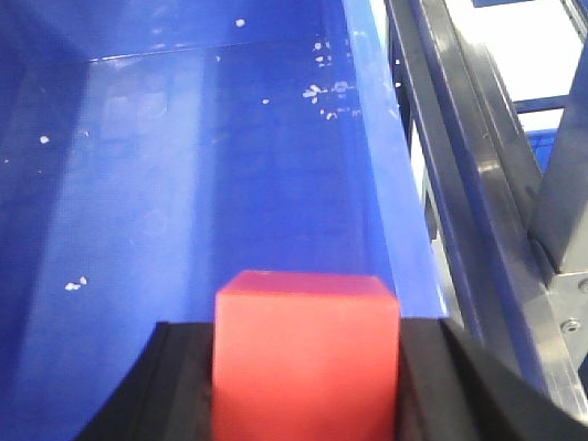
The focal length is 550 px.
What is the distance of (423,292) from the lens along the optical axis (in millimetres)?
203

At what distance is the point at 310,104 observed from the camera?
0.506 metres

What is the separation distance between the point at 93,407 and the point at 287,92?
31.4cm

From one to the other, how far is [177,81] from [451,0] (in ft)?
1.026

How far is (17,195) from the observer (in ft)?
1.554

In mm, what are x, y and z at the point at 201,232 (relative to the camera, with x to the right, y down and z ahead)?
(-73, 10, 434)

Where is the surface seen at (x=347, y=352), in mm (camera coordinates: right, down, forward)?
(10, 23, 97)

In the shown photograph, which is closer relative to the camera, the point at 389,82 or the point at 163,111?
the point at 389,82

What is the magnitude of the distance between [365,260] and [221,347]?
30.9cm

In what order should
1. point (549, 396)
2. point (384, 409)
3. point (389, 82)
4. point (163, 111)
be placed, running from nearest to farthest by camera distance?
point (384, 409), point (389, 82), point (549, 396), point (163, 111)

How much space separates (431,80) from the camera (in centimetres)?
54.5

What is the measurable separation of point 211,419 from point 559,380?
0.966 ft

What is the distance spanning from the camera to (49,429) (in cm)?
35.9

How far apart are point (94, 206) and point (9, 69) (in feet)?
0.621

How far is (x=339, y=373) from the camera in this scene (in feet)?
0.321

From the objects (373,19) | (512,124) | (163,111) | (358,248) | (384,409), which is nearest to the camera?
(384,409)

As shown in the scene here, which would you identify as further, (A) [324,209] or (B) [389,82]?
(A) [324,209]

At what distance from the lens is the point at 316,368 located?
0.098 metres

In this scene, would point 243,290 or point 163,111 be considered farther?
point 163,111

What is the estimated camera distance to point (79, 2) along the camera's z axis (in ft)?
1.709

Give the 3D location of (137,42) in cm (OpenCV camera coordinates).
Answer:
(-15.8, -18.1, 55.8)

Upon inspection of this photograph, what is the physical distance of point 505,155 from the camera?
0.448 m
